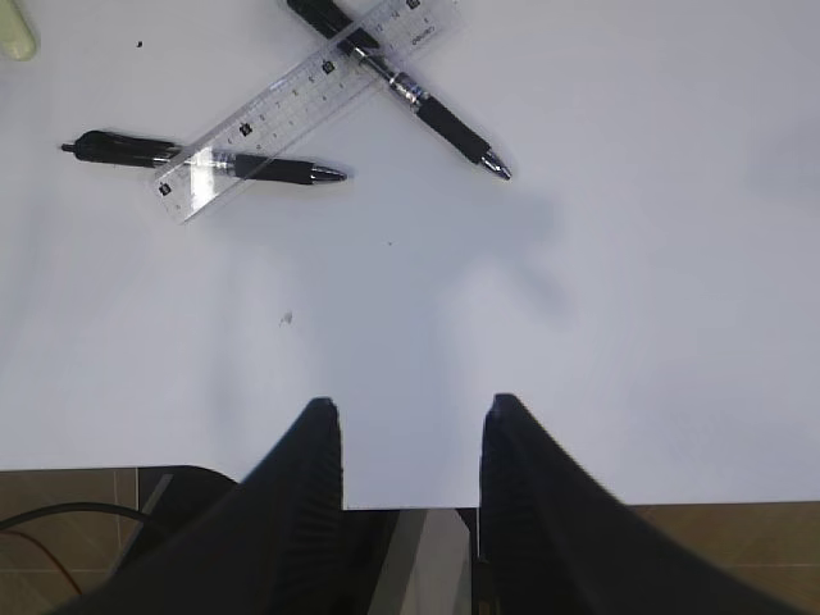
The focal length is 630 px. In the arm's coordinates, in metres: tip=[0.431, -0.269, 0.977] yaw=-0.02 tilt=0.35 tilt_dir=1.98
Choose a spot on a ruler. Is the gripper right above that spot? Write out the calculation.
Ruler: at (328, 80)
Spot straight below the gripper: (456, 293)
Error right in the image ≈ -0.062 m
Error up in the image ≈ 0.102 m
Image right, in the arm's axes = (cos(yaw), sin(yaw)) = (cos(-0.02), sin(-0.02)) = (1.000, -0.020)
Image up, in the arm's axes = (-sin(yaw), cos(yaw)) = (0.020, 1.000)
Move = error right * image right + error up * image up = -0.062 * (1.000, -0.020) + 0.102 * (0.020, 1.000) = (-0.060, 0.103) m
Target = tip + move = (0.431, -0.269) + (-0.060, 0.103) = (0.371, -0.166) m
Length of the move = sqrt((-0.060)^2 + 0.103^2) = 0.119 m
Lined up (within 0.02 m)? 0.119 >= 0.02, so no
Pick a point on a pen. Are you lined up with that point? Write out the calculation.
Pen: at (98, 146)
Spot straight below the gripper: (456, 293)
Error right in the image ≈ -0.179 m
Error up in the image ≈ 0.070 m
Image right, in the arm's axes = (cos(yaw), sin(yaw)) = (cos(-0.02), sin(-0.02)) = (1.000, -0.020)
Image up, in the arm's axes = (-sin(yaw), cos(yaw)) = (0.020, 1.000)
Move = error right * image right + error up * image up = -0.179 * (1.000, -0.020) + 0.070 * (0.020, 1.000) = (-0.178, 0.074) m
Target = tip + move = (0.431, -0.269) + (-0.178, 0.074) = (0.253, -0.195) m
Length of the move = sqrt((-0.178)^2 + 0.074^2) = 0.193 m
Lined up (within 0.02 m)? 0.193 >= 0.02, so no
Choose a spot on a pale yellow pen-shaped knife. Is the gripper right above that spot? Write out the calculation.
Pale yellow pen-shaped knife: at (18, 44)
Spot straight below the gripper: (456, 293)
Error right in the image ≈ -0.227 m
Error up in the image ≈ 0.124 m
Image right, in the arm's axes = (cos(yaw), sin(yaw)) = (cos(-0.02), sin(-0.02)) = (1.000, -0.020)
Image up, in the arm's axes = (-sin(yaw), cos(yaw)) = (0.020, 1.000)
Move = error right * image right + error up * image up = -0.227 * (1.000, -0.020) + 0.124 * (0.020, 1.000) = (-0.225, 0.129) m
Target = tip + move = (0.431, -0.269) + (-0.225, 0.129) = (0.206, -0.140) m
Length of the move = sqrt((-0.225)^2 + 0.129^2) = 0.259 m
Lined up (within 0.02 m)? 0.259 >= 0.02, so no
